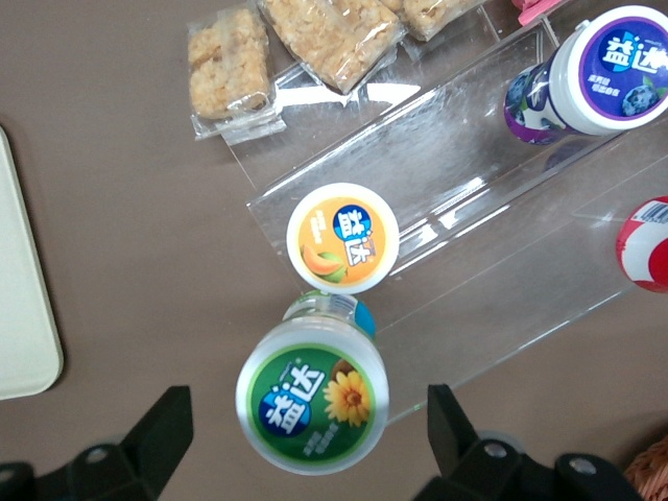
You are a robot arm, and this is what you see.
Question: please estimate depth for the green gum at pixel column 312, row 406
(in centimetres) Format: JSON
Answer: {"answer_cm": 14.2}

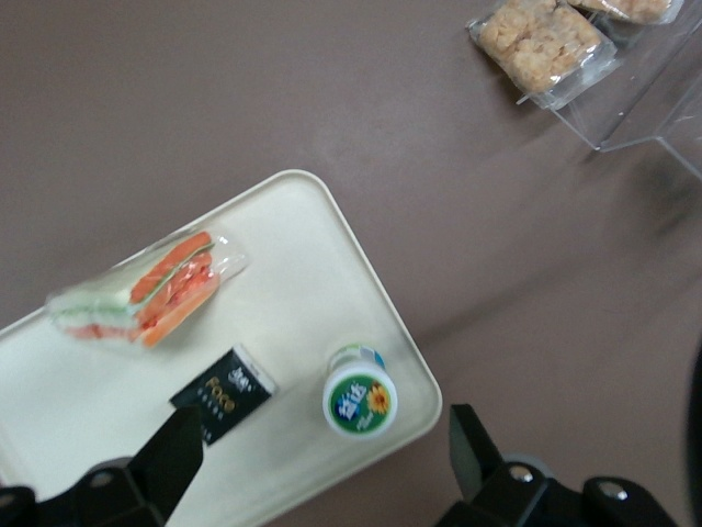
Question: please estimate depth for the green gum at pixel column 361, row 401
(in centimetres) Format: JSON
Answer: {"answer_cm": 30.3}

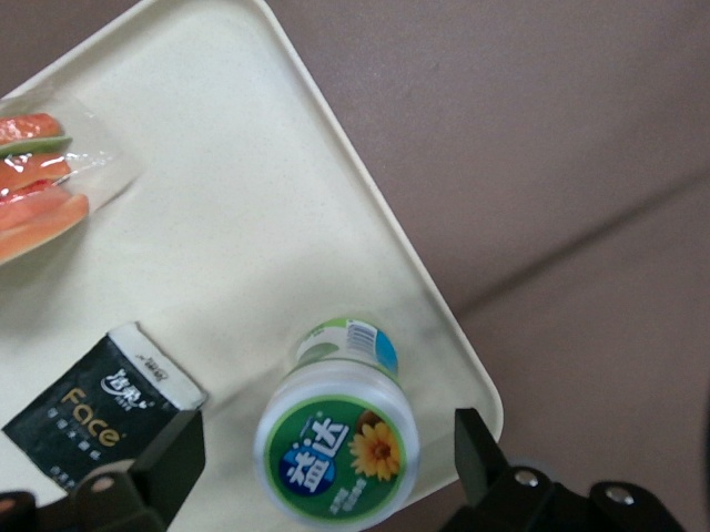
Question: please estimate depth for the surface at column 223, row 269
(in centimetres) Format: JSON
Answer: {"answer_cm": 21.0}

